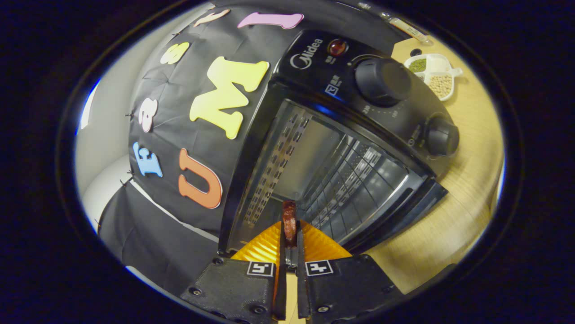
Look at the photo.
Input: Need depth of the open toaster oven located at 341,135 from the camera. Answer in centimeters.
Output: Close to 30.1 cm.
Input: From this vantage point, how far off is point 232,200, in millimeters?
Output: The camera is 117 mm from point 232,200.
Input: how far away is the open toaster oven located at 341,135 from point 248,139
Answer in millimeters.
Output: Close to 255 mm.
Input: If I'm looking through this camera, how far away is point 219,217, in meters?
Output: Maybe 0.659 m.
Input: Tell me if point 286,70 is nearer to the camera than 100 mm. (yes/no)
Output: Yes.
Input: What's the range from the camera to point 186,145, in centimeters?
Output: It's 56.8 cm away.
